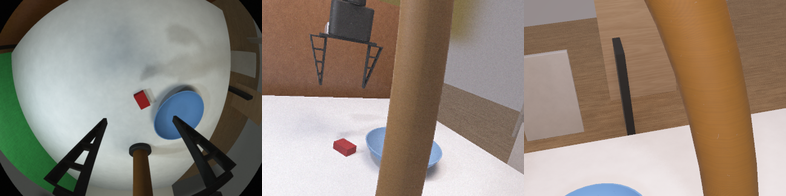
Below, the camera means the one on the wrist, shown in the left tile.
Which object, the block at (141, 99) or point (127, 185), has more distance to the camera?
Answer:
Point (127, 185).
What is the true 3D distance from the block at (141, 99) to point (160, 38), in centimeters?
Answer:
Approx. 16.7 centimeters.
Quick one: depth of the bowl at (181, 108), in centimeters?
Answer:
Approx. 25.2 centimeters.
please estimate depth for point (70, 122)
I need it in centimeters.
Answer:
Approx. 28.7 centimeters.
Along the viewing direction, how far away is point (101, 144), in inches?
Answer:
Approx. 12.7 inches.
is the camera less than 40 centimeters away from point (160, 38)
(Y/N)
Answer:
Y.
